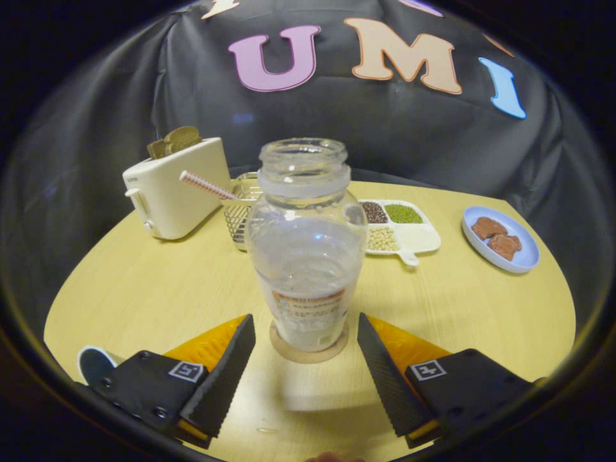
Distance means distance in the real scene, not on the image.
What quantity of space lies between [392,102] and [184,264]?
65.9 centimetres

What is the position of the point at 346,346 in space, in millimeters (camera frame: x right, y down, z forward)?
(37, 128, 172)

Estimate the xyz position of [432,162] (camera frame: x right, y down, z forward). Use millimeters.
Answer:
(378, -246, 529)

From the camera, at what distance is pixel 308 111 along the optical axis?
0.535m

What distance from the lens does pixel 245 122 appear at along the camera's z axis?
598mm

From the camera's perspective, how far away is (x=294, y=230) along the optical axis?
0.278 feet

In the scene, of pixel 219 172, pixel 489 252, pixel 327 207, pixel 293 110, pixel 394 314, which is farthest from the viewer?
pixel 293 110

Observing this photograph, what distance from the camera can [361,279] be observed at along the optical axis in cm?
24.6

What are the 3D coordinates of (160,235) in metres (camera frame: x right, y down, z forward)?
(-0.270, 0.007, 0.316)

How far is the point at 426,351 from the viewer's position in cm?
8.1

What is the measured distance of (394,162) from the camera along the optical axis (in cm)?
57.5

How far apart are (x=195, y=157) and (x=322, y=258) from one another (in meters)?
0.356

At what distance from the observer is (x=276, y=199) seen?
83 mm

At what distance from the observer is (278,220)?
8.6 cm

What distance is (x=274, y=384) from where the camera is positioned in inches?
5.46

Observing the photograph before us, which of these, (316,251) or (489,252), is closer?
(316,251)

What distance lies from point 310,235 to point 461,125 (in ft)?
2.187

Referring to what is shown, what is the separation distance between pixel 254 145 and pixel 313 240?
2.242ft

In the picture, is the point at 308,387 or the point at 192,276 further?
the point at 192,276

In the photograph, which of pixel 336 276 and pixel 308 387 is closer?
pixel 336 276

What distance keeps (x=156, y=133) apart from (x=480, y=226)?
1129mm

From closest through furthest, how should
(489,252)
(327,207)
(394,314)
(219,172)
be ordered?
1. (327,207)
2. (394,314)
3. (489,252)
4. (219,172)

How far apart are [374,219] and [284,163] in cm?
28.4
